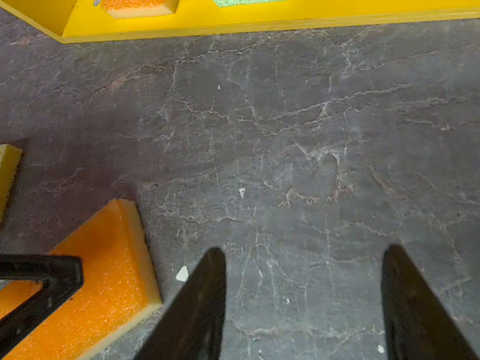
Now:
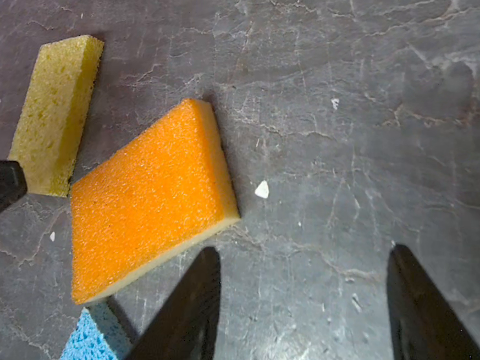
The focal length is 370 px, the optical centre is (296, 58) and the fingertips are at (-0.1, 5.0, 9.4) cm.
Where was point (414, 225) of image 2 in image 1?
[302, 282]
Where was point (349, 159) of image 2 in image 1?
[254, 237]
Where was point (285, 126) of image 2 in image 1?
[201, 215]
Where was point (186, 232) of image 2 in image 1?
[112, 324]
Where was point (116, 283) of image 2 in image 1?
out of view
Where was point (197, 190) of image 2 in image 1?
[123, 283]
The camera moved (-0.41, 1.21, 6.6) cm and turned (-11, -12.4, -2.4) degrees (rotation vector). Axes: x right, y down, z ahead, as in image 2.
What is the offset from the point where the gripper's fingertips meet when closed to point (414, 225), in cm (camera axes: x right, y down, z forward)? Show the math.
Same point in image 1: (302, 282)
Lens distortion: small
Corrected for the turn = (302, 282) rotated by (11, 12.4, 2.4) degrees = (372, 199)
Parallax in x = 372 - 414 = -42 px
Pixels from centre = 372 - 296 = 76 px
Depth = (focal length * move right - pixels from centre * move ahead) / parallax = (370 * (-0.41) - 76 * 6.6) / (-42) = (-151.7 - 501.6) / (-42) = -653.3 / (-42) = 15.6 cm
Right of the camera ~ 5.0 cm
Down from the camera ~ 6.6 cm
From the fingertips = (right, down, depth) - fingertips = (5.0, 6.6, 15.6) - (-0.1, 5.0, 9.4) = (5.1, 1.6, 6.2) cm
If I closed now, would that point be between the fingertips? no
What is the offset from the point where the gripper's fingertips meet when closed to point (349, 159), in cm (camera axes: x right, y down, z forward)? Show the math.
Same point in image 1: (254, 237)
Lens distortion: small
Corrected for the turn = (254, 237) rotated by (11, 12.4, 2.4) degrees = (329, 155)
Parallax in x = 329 - 349 = -20 px
Pixels from centre = 329 - 296 = 33 px
Depth = (focal length * move right - pixels from centre * move ahead) / parallax = (370 * (-0.41) - 33 * 6.6) / (-20) = (-151.7 - 217.8) / (-20) = -369.5 / (-20) = 18.5 cm
Right of the camera ~ 2.7 cm
Down from the camera ~ 4.8 cm
From the fingertips = (right, down, depth) - fingertips = (2.7, 4.8, 18.5) - (-0.1, 5.0, 9.4) = (2.8, -0.2, 9.1) cm
If I closed now, would that point be between the fingertips? no
